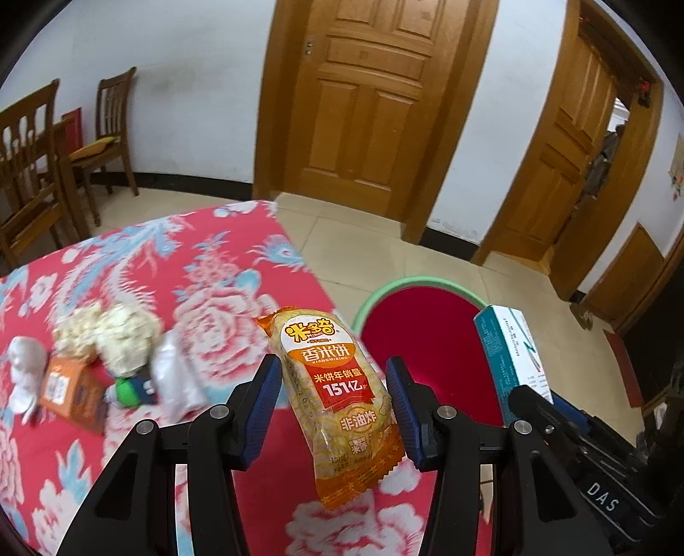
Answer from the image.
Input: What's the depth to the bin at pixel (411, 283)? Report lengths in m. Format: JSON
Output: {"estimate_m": 0.360}
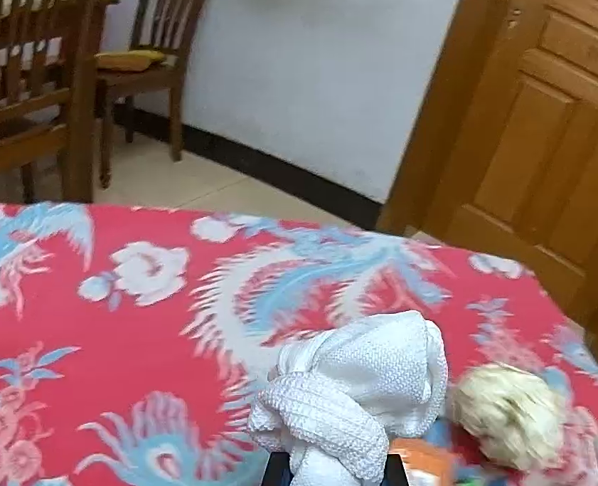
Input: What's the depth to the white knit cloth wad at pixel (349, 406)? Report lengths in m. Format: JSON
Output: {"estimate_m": 0.102}
